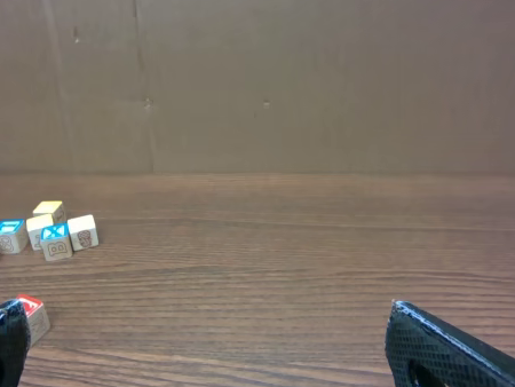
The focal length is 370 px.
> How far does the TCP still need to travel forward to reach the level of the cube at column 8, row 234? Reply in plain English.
The approach depth from the fingertips to the cube at column 8, row 234 is about 0.301 m.
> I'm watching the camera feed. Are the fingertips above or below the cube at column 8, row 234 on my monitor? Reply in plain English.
In the frame, the fingertips are below the cube at column 8, row 234.
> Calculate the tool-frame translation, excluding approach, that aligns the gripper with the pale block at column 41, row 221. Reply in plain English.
In the gripper frame, pointing the fingers straight at the pale block at column 41, row 221 calls for a shift of 0.204 m to the left and 0.160 m down.
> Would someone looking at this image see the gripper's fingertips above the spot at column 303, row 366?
Yes.
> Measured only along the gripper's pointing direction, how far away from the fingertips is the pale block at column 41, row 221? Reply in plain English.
In the pointing direction, the distance still to close between the jaws and the pale block at column 41, row 221 is 0.324 m.
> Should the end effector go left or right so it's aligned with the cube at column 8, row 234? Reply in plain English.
To reach the cube at column 8, row 234, the hand has to go left.
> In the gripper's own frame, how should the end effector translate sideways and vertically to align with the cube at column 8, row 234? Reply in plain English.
The sideways and vertical offset from the gripper's axis to the cube at column 8, row 234 is 0.235 m to the left and 0.164 m down.
